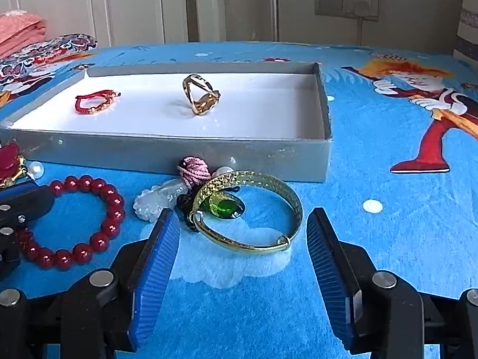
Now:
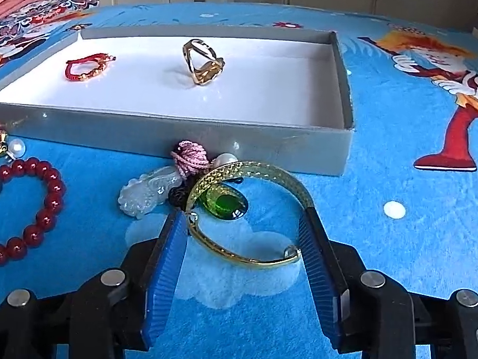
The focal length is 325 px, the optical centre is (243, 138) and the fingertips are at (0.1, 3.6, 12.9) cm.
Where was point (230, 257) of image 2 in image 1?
[232, 245]
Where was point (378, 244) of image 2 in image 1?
[358, 233]
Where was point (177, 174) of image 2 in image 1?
[183, 184]
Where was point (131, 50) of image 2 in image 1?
[135, 87]
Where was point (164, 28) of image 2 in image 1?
[163, 67]
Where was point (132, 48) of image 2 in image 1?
[135, 84]
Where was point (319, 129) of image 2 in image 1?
[302, 141]
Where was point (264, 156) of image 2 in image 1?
[257, 167]
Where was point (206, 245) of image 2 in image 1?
[211, 237]
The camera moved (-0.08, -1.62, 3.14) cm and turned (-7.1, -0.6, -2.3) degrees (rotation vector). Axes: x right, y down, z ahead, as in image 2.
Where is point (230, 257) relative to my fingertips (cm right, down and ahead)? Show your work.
Same point in image 1: (232, 245)
Lens distortion: small
With the camera's turn undone = (232, 245) rotated by (7.1, 0.6, 2.3) degrees = (232, 201)
Disparity in y = 201 − 257 = -56 px
Pixels from centre = 201 − 138 = 63 px
Depth = (focal length × move down − pixels from centre × move ahead) / disparity = (325 × (-1.62) − 63 × 3.14) / (-56) = (-526.5 − 197.82) / (-56) = -724.32 / (-56) = 12.9 cm
Right of the camera ≈ -0.5 cm
Down from the camera ≈ 4.9 cm
Offset = (right, down, depth) − fingertips = (-0.5, 4.9, 12.9) − (0.1, 3.6, 12.9) = (-0.6, 1.3, 0.0) cm
Would closing now pinch that exact spot? maybe
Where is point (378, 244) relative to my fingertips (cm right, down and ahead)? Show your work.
Same point in image 1: (358, 233)
Lens distortion: large, but it has little effect on this depth
With the camera's turn undone = (358, 233) rotated by (7.1, 0.6, 2.3) degrees = (355, 195)
Disparity in y = 195 − 244 = -49 px
Pixels from centre = 195 − 138 = 57 px
Depth = (focal length × move down − pixels from centre × move ahead) / disparity = (325 × (-1.62) − 57 × 3.14) / (-49) = (-526.5 − 178.98) / (-49) = -705.48 / (-49) = 14.4 cm
Right of the camera ≈ 6.7 cm
Down from the camera ≈ 5.2 cm
Offset = (right, down, depth) − fingertips = (6.7, 5.2, 14.4) − (0.1, 3.6, 12.9) = (6.6, 1.6, 1.5) cm
Would closing now pinch that exact spot? no
